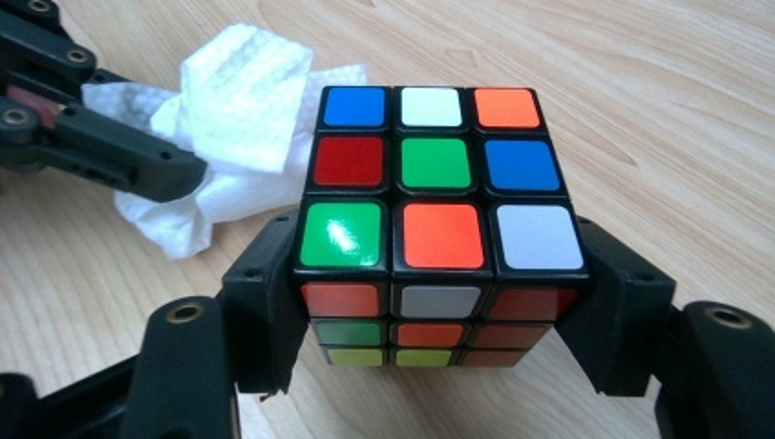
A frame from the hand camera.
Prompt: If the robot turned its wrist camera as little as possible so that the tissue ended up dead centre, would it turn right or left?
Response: Left

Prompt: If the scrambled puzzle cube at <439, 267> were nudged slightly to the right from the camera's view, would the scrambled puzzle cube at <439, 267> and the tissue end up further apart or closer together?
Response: Further apart

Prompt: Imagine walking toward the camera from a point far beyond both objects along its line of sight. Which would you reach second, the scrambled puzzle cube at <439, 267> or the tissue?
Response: The scrambled puzzle cube

